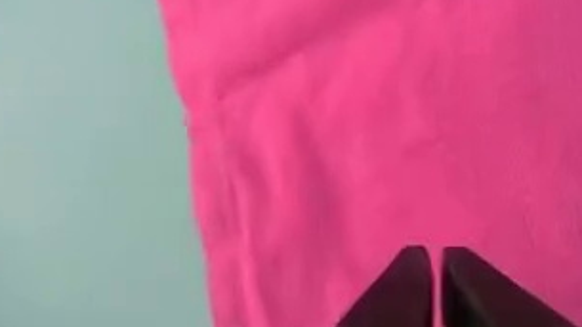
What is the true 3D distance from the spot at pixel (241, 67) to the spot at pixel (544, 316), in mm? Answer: Estimated: 163 mm.
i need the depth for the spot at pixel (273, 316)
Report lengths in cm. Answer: The depth is 20.9 cm.
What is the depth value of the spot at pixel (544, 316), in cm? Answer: Estimated at 7.4 cm.
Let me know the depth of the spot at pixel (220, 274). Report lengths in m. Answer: Close to 0.222 m.
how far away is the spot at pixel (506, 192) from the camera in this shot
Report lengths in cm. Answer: I'd say 16.3 cm.
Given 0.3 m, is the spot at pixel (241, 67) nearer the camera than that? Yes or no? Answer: Yes.
